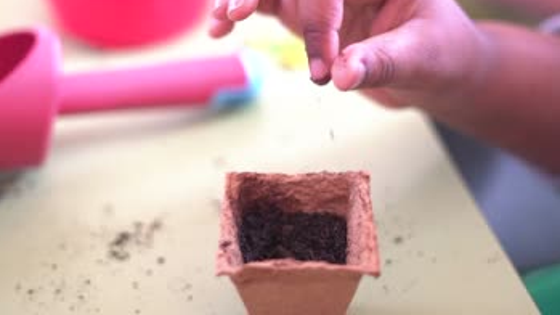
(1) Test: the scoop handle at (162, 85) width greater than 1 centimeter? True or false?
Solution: True.
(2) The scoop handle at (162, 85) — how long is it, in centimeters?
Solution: 10.3
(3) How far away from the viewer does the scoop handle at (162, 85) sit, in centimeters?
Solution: 58.8
